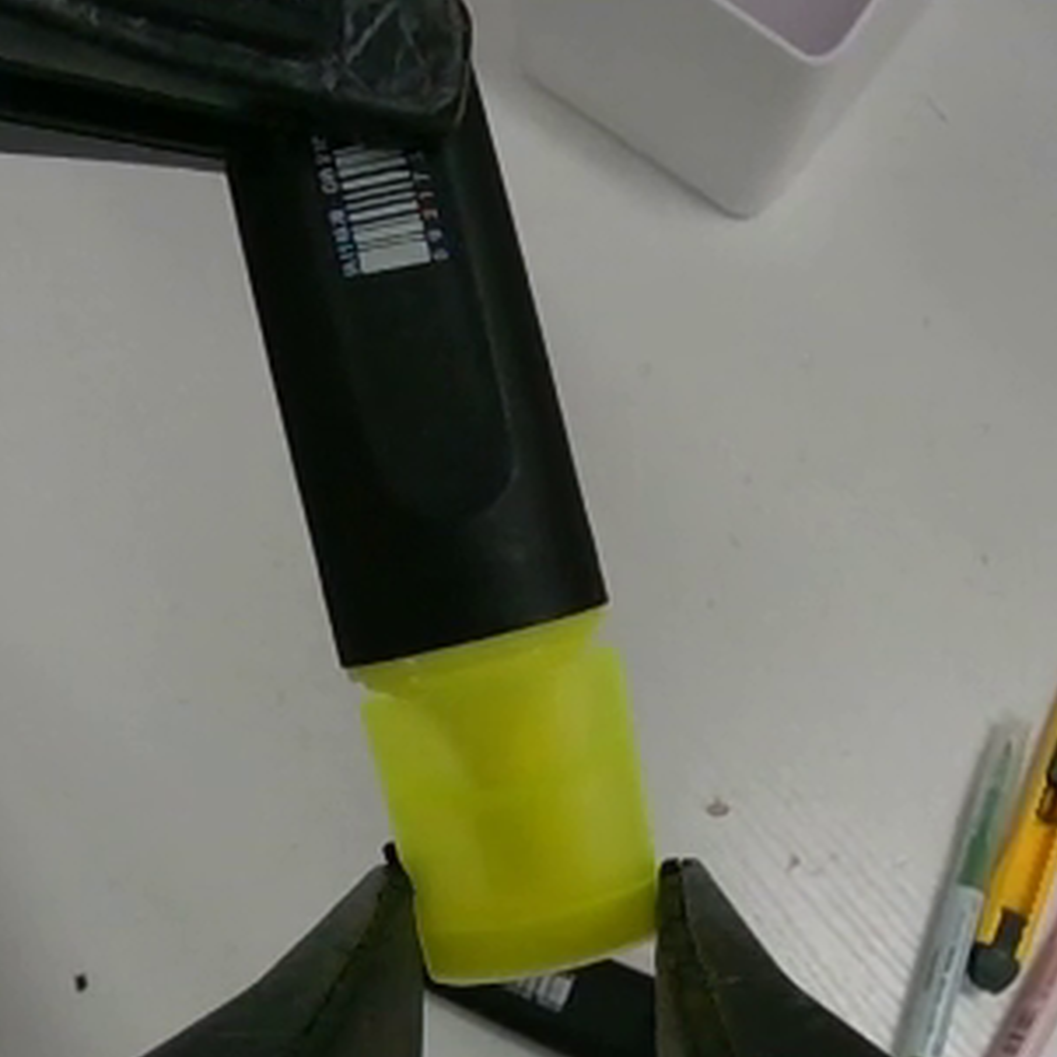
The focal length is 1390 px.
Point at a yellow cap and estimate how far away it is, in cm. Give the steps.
Location: (502, 747)
Edges: (479, 643), (559, 969)
Size in pixels = sqrt((559 - 479)^2 + (969 - 643)^2) = 336 px
Actual size: about 3.4 cm
Depth = focal length * actual size / size in pixels = 1390 * 3.4 / 336 = 14.1 cm
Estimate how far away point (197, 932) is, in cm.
33.9
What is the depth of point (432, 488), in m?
0.130
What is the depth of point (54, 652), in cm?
35.2
